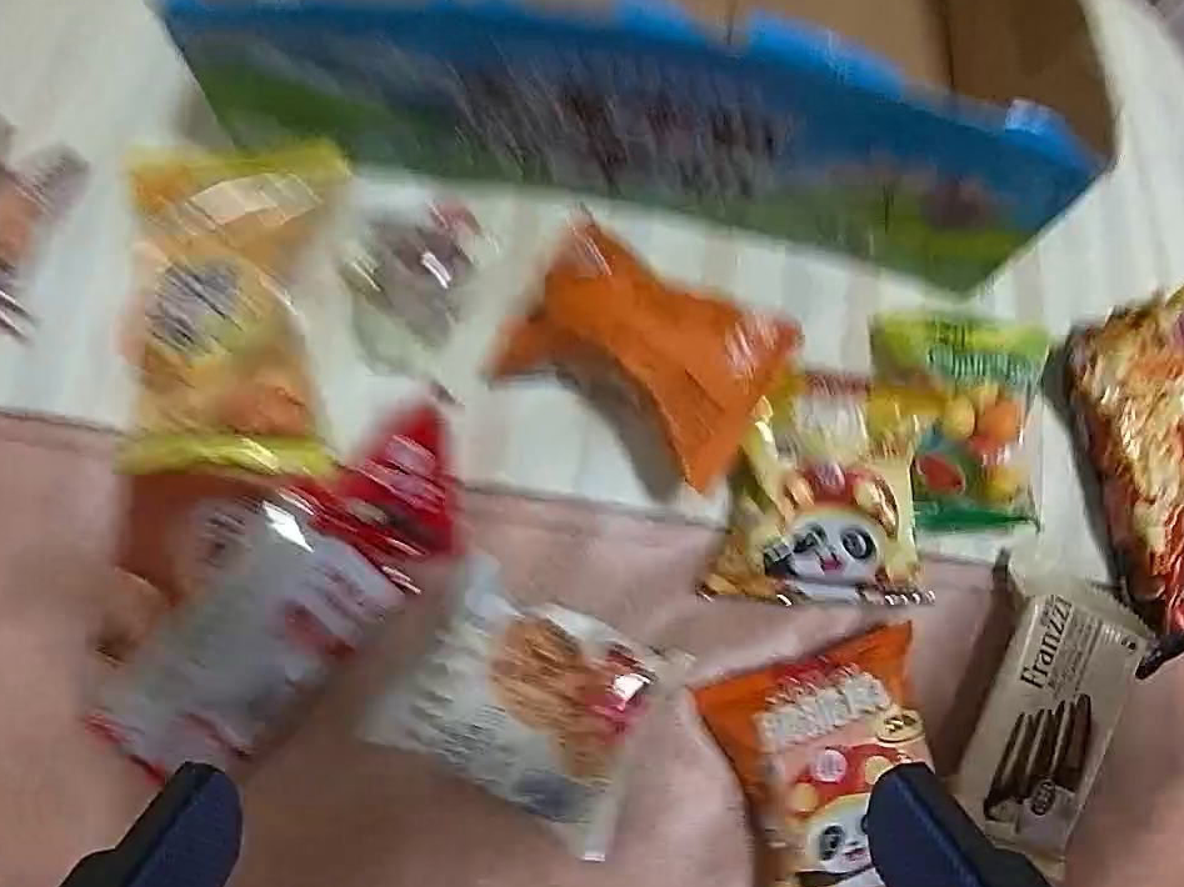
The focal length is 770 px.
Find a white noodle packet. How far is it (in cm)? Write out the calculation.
Position in the image: (521, 708)
Endpoints: (483, 790), (583, 614)
Size in pixels = sqrt((583 - 483)**2 + (790 - 614)**2) = 202 px
Actual size ~ 7.9 cm
Depth = focal length * actual size / size in pixels = 770 * 7.9 / 202 = 30.1 cm
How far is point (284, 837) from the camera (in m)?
0.283
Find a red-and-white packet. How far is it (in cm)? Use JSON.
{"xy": [284, 621], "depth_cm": 28.6}
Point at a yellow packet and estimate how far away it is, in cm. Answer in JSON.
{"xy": [221, 309], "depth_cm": 29.8}
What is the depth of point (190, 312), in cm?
29.8
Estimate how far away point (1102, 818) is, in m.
0.310
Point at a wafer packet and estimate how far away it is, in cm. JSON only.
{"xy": [1047, 721], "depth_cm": 26.6}
